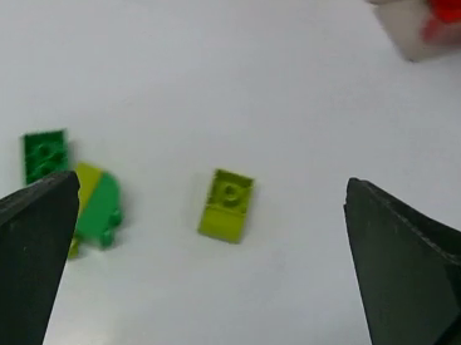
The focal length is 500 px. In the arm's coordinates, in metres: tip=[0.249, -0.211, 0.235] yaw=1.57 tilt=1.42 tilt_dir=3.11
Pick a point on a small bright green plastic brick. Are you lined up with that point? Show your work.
Small bright green plastic brick: pixel (221, 221)
Spot straight below the gripper: (156, 317)
Offset right in the picture: about 0.041 m
Offset up in the picture: about 0.066 m
Picture right, in the arm's axes = (cos(yaw), sin(yaw)) = (cos(1.57), sin(1.57)) = (0.001, 1.000)
Picture up, in the arm's axes = (-sin(yaw), cos(yaw)) = (-1.000, 0.001)
Move = offset right * picture right + offset up * picture up = 0.041 * (0.001, 1.000) + 0.066 * (-1.000, 0.001) = (-0.066, 0.041) m
New position = tip + move = (0.249, -0.211) + (-0.066, 0.041) = (0.183, -0.170) m
Distance to move = sqrt((-0.066)^2 + 0.041^2) = 0.078 m
Lined up (within 0.02 m)? 0.078 >= 0.02, so no
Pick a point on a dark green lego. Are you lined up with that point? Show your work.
Dark green lego: pixel (45, 156)
Spot straight below the gripper: (156, 317)
Offset right in the picture: about -0.091 m
Offset up in the picture: about 0.106 m
Picture right, in the arm's axes = (cos(yaw), sin(yaw)) = (cos(1.57), sin(1.57)) = (0.001, 1.000)
Picture up, in the arm's axes = (-sin(yaw), cos(yaw)) = (-1.000, 0.001)
Move = offset right * picture right + offset up * picture up = -0.091 * (0.001, 1.000) + 0.106 * (-1.000, 0.001) = (-0.106, -0.091) m
New position = tip + move = (0.249, -0.211) + (-0.106, -0.091) = (0.143, -0.302) m
Distance to move = sqrt((-0.106)^2 + (-0.091)^2) = 0.140 m
Lined up (within 0.02 m)? 0.140 >= 0.02, so no
